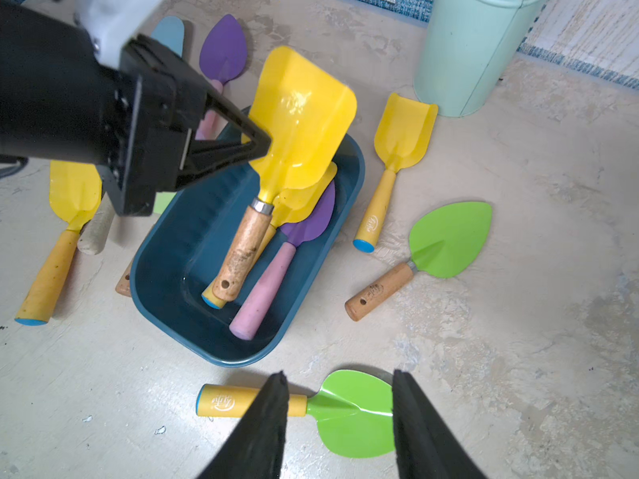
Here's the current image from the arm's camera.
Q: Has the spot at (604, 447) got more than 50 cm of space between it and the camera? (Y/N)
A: N
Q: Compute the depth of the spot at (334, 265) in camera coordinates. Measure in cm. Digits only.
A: 32.4
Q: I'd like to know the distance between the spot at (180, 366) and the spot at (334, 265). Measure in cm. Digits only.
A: 19.9
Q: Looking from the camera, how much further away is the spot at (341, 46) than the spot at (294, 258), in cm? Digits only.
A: 9.1
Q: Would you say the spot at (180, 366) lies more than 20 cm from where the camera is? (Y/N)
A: Y
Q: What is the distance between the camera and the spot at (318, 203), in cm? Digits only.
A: 33.2
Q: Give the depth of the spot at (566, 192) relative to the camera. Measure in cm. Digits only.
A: 32.0
